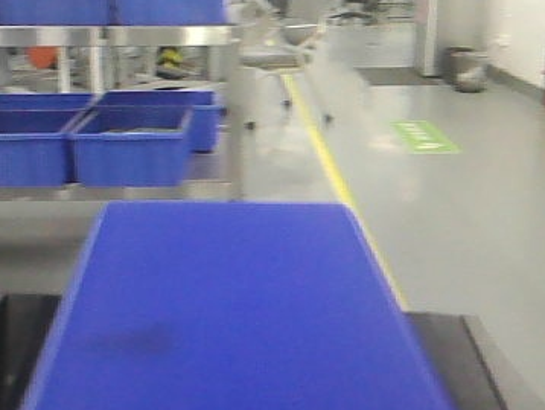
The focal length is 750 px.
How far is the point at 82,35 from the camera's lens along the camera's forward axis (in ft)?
7.05

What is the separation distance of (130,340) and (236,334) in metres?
0.01

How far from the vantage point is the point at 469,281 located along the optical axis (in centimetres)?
247.8

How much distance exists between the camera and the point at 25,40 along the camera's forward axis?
2.14 meters

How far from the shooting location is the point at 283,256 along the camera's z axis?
0.335 feet

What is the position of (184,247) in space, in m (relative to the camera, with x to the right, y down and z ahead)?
(-0.012, 0.006, 0.104)

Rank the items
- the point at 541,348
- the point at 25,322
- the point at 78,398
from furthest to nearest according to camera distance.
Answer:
1. the point at 541,348
2. the point at 25,322
3. the point at 78,398

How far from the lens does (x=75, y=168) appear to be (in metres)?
2.24

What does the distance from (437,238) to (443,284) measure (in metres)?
0.36

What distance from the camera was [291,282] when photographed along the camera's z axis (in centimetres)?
9.6

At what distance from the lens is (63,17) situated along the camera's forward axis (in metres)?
2.15

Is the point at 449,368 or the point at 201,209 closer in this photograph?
the point at 449,368

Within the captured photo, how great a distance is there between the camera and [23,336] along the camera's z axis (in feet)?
0.32

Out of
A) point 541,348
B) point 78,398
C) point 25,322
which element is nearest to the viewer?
point 78,398

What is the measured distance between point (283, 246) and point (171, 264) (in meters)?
0.02

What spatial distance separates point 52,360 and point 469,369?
0.163 ft

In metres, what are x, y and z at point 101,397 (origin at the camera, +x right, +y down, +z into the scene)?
(-0.017, 0.019, 0.075)

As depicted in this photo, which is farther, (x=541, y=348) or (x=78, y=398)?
(x=541, y=348)

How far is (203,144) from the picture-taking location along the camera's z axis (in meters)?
2.52

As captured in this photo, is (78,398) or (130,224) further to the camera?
(130,224)

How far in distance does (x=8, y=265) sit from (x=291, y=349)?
2.57 m

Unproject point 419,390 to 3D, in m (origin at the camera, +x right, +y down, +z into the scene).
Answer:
(0.015, 0.019, 0.078)
